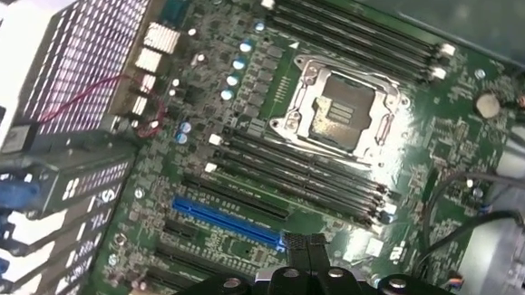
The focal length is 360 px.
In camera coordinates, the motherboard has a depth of 29.6 cm.
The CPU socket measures 8.5 cm across.
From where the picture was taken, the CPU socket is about 29.7 cm away.
